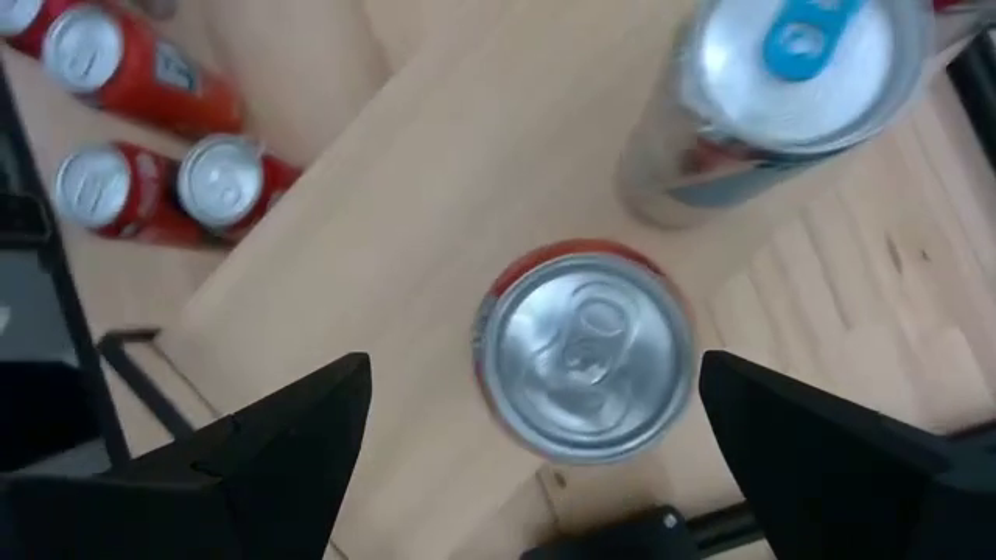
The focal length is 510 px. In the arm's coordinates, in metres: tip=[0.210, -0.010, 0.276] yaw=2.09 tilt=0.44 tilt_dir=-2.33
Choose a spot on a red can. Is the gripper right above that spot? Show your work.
Red can: pixel (584, 357)
Spot straight below the gripper: (546, 359)
Error right in the picture ≈ 0.009 m
Error up in the picture ≈ 0.000 m
Picture right, in the arm's axes = (cos(yaw), sin(yaw)) = (cos(2.09), sin(2.09)) = (-0.496, 0.868)
Picture up, in the arm's axes = (-sin(yaw), cos(yaw)) = (-0.868, -0.496)
Move = error right × picture right + error up × picture up = 0.009 × (-0.496, 0.868) + 0.000 × (-0.868, -0.496) = (-0.004, 0.008) m
Target = tip + move = (0.210, -0.010) + (-0.004, 0.008) = (0.206, -0.002) m
Distance to move = √((-0.004)² + 0.008²) = 0.009 m
Lined up (within 0.02 m)? 0.009 < 0.02, so yes
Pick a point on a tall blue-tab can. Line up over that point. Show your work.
Tall blue-tab can: pixel (786, 78)
Spot straight below the gripper: (546, 359)
Error right in the picture ≈ 0.055 m
Error up in the picture ≈ 0.065 m
Picture right, in the arm's axes = (cos(yaw), sin(yaw)) = (cos(2.09), sin(2.09)) = (-0.496, 0.868)
Picture up, in the arm's axes = (-sin(yaw), cos(yaw)) = (-0.868, -0.496)
Move = error right × picture right + error up × picture up = 0.055 × (-0.496, 0.868) + 0.065 × (-0.868, -0.496) = (-0.084, 0.015) m
Target = tip + move = (0.210, -0.010) + (-0.084, 0.015) = (0.126, 0.005) m
Distance to move = √((-0.084)² + 0.015²) = 0.085 m
Lined up to begin with (within 0.02 m)? 0.085 ≥ 0.02, so no
